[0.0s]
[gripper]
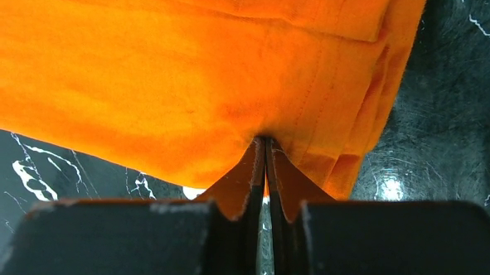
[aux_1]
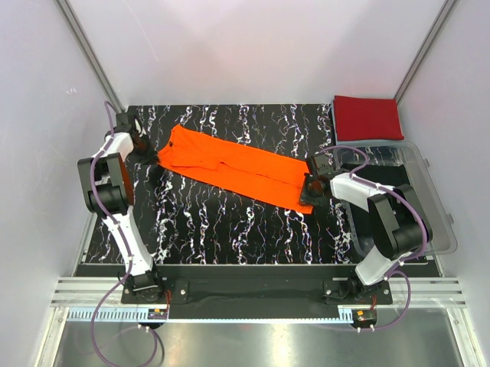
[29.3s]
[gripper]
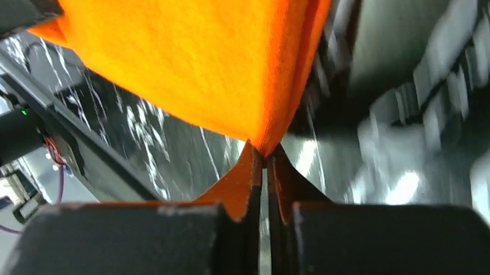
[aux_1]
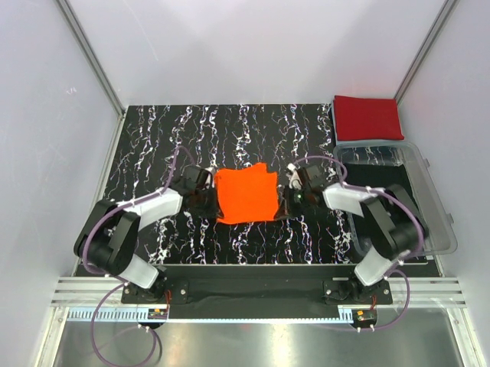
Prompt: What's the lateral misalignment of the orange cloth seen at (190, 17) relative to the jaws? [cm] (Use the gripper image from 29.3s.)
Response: Measured left/right from the fingertips, the orange cloth seen at (190, 17) sits 3.4cm to the left.

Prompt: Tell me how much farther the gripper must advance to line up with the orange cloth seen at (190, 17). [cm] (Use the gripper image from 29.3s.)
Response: For the fingertips to be even with the orange cloth seen at (190, 17), the arm must advance 4.6cm.

